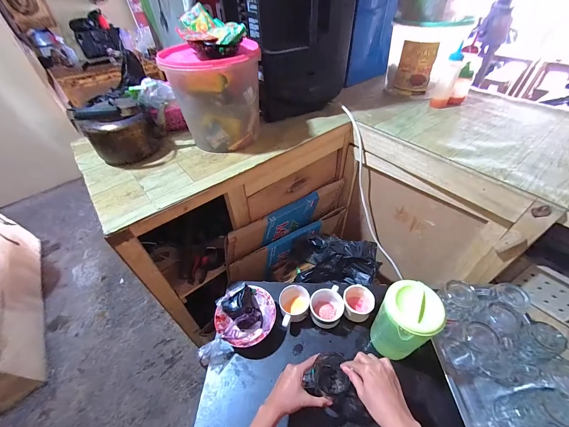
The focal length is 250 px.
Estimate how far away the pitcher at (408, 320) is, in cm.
55.3
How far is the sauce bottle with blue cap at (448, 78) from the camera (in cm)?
82.9
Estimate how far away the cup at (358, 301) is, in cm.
65.8
